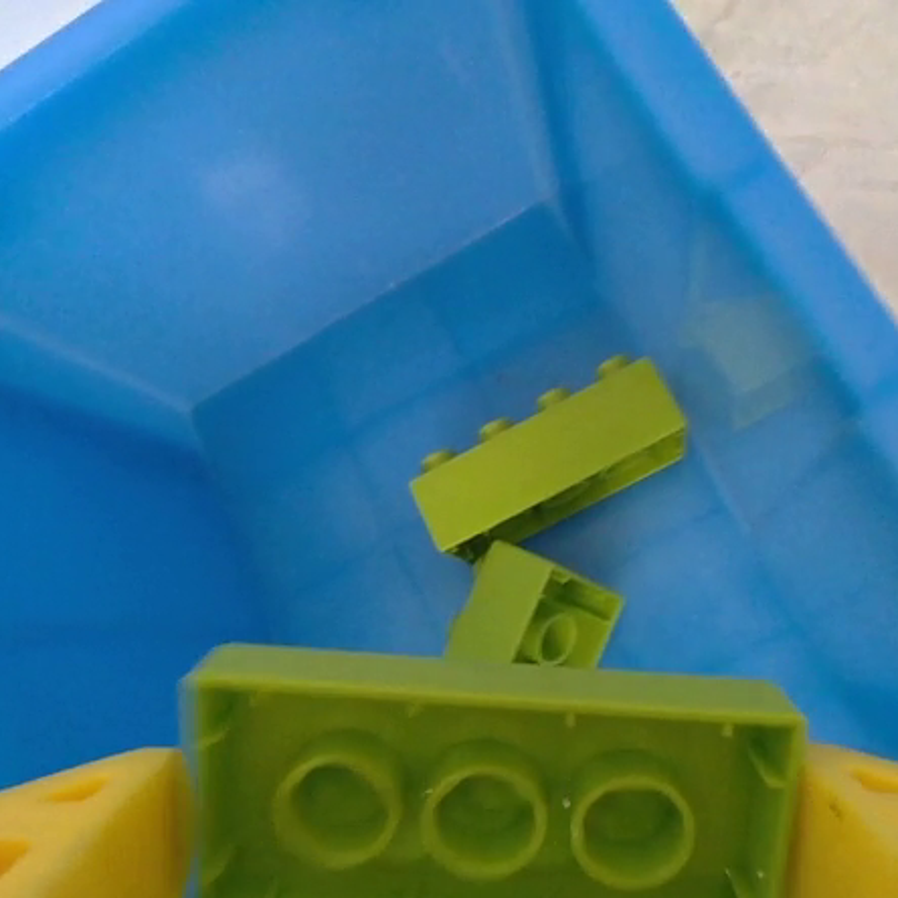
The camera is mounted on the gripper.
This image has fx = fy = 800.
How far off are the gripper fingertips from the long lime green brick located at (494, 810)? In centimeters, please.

The long lime green brick located at (494, 810) is 0.5 centimeters away.

